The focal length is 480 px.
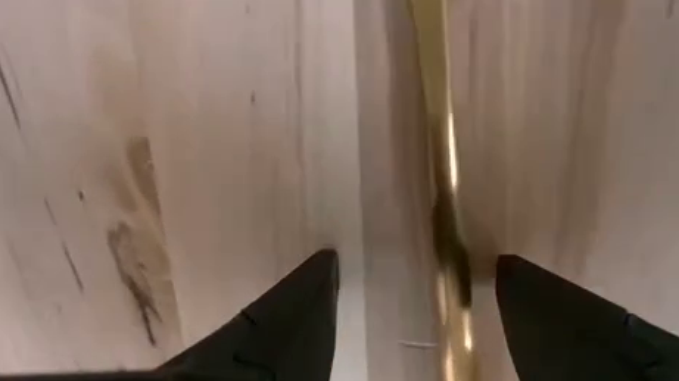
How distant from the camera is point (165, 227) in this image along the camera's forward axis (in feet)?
0.348

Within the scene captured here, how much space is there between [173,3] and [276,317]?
62 mm

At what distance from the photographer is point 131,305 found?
11.2 cm

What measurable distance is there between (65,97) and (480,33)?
0.083 meters

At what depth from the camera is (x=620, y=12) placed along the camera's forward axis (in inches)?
3.47

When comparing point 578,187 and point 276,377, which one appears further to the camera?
point 578,187

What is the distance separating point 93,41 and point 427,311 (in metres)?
0.089

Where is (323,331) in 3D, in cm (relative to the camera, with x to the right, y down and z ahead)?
(-0.3, 2.6, 8.8)

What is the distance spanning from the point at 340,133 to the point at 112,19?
0.158 ft

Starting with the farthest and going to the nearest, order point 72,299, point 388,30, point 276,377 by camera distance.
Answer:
point 72,299 → point 388,30 → point 276,377

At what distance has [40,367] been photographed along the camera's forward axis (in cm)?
11.8

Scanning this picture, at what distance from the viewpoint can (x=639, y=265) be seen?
103 millimetres

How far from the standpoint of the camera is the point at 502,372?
113 millimetres

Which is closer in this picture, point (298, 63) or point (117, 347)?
point (298, 63)

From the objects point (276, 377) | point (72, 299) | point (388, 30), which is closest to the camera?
point (276, 377)

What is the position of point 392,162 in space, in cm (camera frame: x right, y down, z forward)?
(1.1, -0.6, 9.9)

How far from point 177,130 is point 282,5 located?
0.033 metres

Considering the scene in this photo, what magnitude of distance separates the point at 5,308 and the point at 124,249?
3.2 cm

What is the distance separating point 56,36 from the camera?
0.314ft

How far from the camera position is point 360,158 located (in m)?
0.099

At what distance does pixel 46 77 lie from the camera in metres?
0.098

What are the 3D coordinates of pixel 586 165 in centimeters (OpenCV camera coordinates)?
(5.3, -0.5, 9.7)
